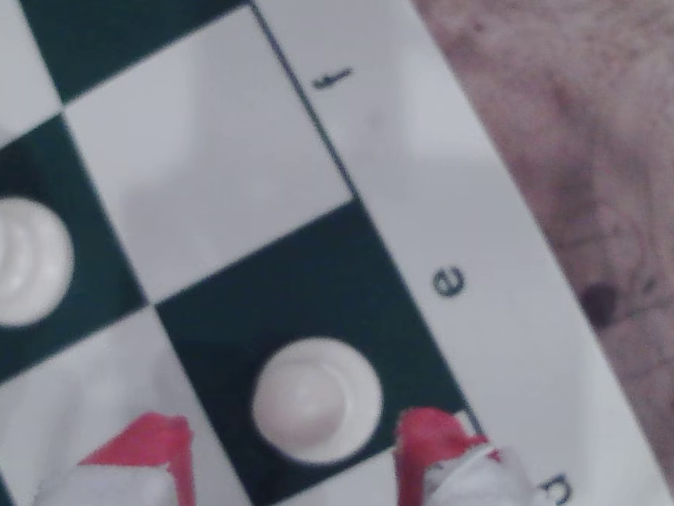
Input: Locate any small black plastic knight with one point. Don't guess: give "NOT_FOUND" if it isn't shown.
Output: NOT_FOUND
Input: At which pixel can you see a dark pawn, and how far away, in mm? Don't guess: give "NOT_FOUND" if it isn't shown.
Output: NOT_FOUND
